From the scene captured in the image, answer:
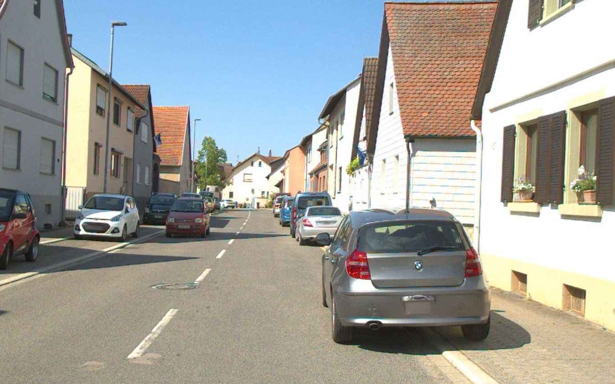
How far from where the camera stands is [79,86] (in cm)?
3478

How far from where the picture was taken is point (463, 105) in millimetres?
21718

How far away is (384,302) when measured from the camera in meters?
7.42

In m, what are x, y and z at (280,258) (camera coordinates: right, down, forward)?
(-0.72, 1.69, 19.08)

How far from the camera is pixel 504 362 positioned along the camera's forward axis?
6955mm

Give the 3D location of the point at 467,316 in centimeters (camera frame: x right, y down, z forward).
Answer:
(164, 122, 748)

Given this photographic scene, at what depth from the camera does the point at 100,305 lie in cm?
1041

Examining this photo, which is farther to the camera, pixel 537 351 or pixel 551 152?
pixel 551 152

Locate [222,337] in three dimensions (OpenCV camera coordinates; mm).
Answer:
(-968, 1572, 8152)

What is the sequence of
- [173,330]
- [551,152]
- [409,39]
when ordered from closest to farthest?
[173,330] < [551,152] < [409,39]

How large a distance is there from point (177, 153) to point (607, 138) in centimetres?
7038

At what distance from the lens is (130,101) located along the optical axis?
4524cm

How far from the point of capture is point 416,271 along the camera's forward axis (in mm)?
7485

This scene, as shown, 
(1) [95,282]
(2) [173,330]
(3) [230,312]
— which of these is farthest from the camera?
(1) [95,282]

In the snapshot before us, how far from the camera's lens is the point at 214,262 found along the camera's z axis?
17.6m

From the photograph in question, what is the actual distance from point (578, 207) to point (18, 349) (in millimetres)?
7370

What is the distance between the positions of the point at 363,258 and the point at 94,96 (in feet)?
99.4

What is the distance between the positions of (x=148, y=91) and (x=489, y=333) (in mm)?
46712

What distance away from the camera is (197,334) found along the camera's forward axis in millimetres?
8348

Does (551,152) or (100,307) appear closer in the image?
(100,307)

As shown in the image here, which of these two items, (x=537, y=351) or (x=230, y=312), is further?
(x=230, y=312)

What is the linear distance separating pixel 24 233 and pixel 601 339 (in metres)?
11.7

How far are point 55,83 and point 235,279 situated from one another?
18305 mm
